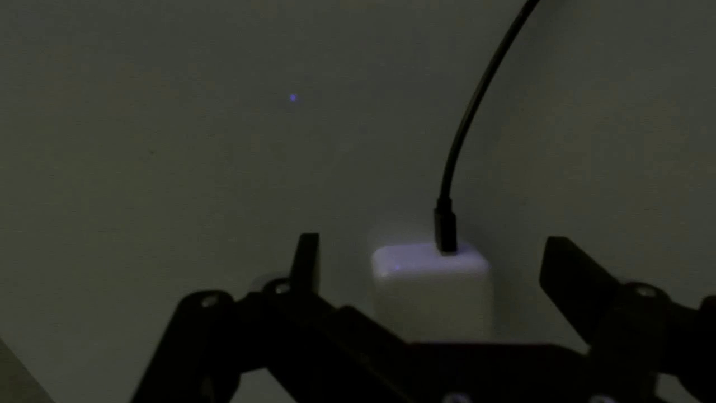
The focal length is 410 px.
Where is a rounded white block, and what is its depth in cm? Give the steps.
Position in the image: (431, 286)
Edges: (372, 292), (493, 292)
Span in the image = 493 - 372 = 121 px
True span ≈ 4.5 cm
Depth = focal length · true span / span in the image = 410 · 4.5 / 121 = 15.2 cm
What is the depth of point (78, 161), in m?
0.163
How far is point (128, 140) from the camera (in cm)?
16.2
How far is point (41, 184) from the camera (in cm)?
16.5
